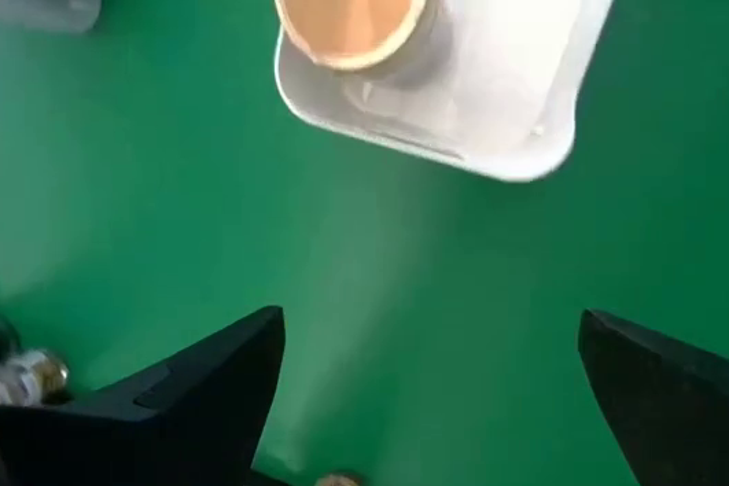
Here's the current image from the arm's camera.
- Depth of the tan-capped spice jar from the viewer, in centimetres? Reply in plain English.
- 16.2 centimetres or so.
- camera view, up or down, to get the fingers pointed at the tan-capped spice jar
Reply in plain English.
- Go up.
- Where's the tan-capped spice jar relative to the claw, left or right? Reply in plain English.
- Should be left.
